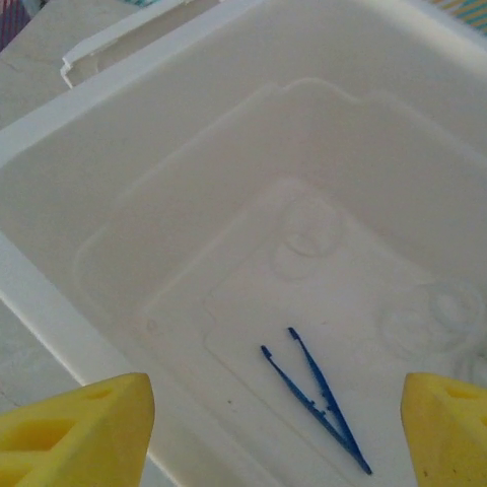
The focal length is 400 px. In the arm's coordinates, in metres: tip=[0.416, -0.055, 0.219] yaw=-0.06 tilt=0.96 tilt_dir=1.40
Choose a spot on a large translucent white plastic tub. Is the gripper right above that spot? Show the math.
Large translucent white plastic tub: at (121, 215)
Where the gripper would land: (229, 436)
Error right in the picture ≈ -0.066 m
Error up in the picture ≈ 0.098 m
Picture right, in the arm's axes = (cos(yaw), sin(yaw)) = (cos(-0.06), sin(-0.06)) = (0.998, -0.060)
Picture up, in the arm's axes = (-sin(yaw), cos(yaw)) = (0.060, 0.998)
Move = error right × picture right + error up × picture up = -0.066 × (0.998, -0.060) + 0.098 × (0.060, 0.998) = (-0.060, 0.102) m
New position = tip + move = (0.416, -0.055) + (-0.060, 0.102) = (0.356, 0.047) m
Distance to move = √((-0.060)² + 0.102²) = 0.118 m
Lined up (within 0.02 m)? 0.118 ≥ 0.02, so no
